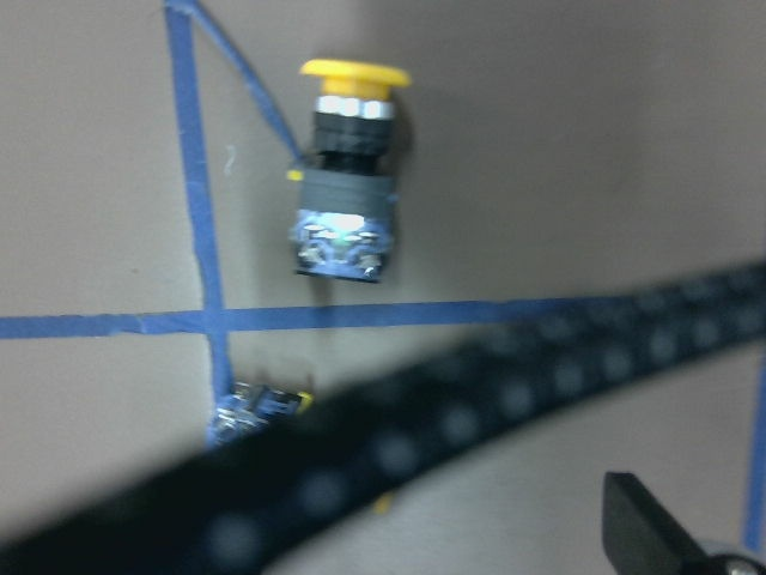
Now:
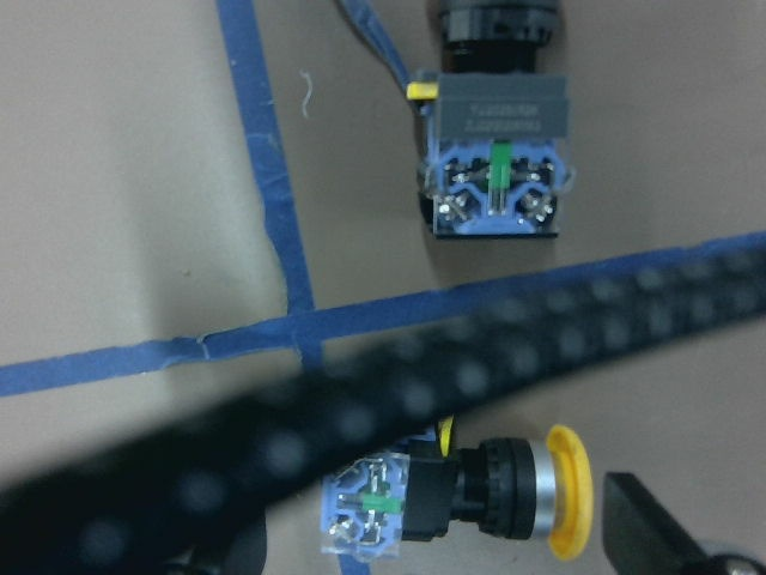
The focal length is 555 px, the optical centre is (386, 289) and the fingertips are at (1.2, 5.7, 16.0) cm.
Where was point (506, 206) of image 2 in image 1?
[345, 258]
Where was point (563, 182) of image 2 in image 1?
[386, 246]
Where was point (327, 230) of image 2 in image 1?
[236, 255]
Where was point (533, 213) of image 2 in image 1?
[363, 265]
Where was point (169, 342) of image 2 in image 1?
[118, 316]
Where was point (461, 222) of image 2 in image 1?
[315, 264]
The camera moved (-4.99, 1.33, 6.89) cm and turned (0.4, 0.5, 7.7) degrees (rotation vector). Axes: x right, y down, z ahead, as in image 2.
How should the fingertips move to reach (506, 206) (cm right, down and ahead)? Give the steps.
In image 1: (345, 258)
Lens distortion: small
Without the rotation = (345, 258) rotated by (-0.4, -0.5, -7.7) degrees = (337, 268)
Disparity in x = 337 - 506 = -169 px
Pixels from centre = 337 - 386 = -49 px
Depth = (focal length * move right - pixels from centre * move ahead) / disparity = (555 * (-4.99) - (-49) * 6.89) / (-169) = (-2769.45 - (-337.61)) / (-169) = -2431.84 / (-169) = 14.4 cm
Right of the camera = (x - centre x) * depth / focal length = (506 - 386) * 14.4 / 555 = 3.1 cm
Down from the camera = (y - centre y) * depth / focal length = (206 - 289) * 14.4 / 555 = -2.2 cm
Offset = (right, down, depth) - fingertips = (3.1, -2.2, 14.4) - (1.2, 5.7, 16.0) = (1.9, -7.9, -1.6) cm
Between the fingers? no
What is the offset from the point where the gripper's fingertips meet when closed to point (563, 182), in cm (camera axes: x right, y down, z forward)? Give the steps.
In image 1: (386, 246)
Lens distortion: small
Without the rotation = (386, 246) rotated by (-0.4, -0.5, -7.7) degrees = (376, 251)
Disparity in x = 376 - 563 = -187 px
Pixels from centre = 376 - 386 = -10 px
Depth = (focal length * move right - pixels from centre * move ahead) / disparity = (555 * (-4.99) - (-10) * 6.89) / (-187) = (-2769.45 - (-68.9)) / (-187) = -2700.55 / (-187) = 14.4 cm
Right of the camera = (x - centre x) * depth / focal length = (563 - 386) * 14.4 / 555 = 4.6 cm
Down from the camera = (y - centre y) * depth / focal length = (182 - 289) * 14.4 / 555 = -2.8 cm
Offset = (right, down, depth) - fingertips = (4.6, -2.8, 14.4) - (1.2, 5.7, 16.0) = (3.4, -8.5, -1.6) cm
Between the fingers? no
